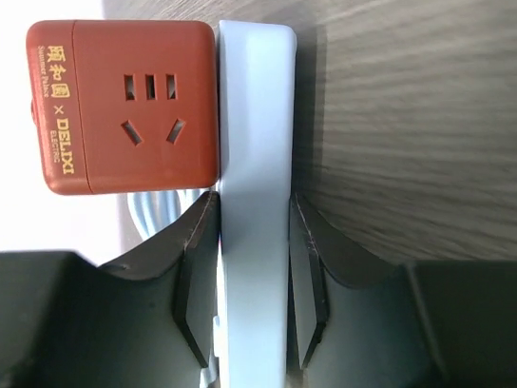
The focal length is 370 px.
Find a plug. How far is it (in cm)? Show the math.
Location: (124, 89)
Endpoints: (31, 108), (217, 102)
Span in pixels = sqrt((217 - 31)**2 + (108 - 102)**2) = 186 px
True span ~ 5.7 cm
Distance from the camera = focal length * true span / span in pixels = 370 * 5.7 / 186 = 11.3 cm
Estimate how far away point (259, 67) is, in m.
0.127
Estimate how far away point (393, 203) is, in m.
0.117
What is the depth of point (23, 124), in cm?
56.4
